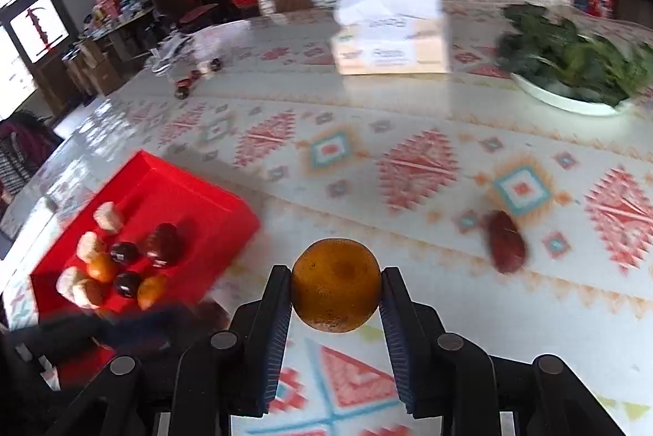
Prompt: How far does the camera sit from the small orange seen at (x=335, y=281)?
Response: about 10.6 cm

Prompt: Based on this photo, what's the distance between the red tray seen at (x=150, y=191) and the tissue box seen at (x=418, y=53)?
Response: about 36.3 cm

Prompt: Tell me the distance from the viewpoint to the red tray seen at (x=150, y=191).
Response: about 38.0 cm

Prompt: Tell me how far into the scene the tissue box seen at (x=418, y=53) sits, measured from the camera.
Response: about 36.6 cm

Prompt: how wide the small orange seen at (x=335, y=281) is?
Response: about 3.0 cm

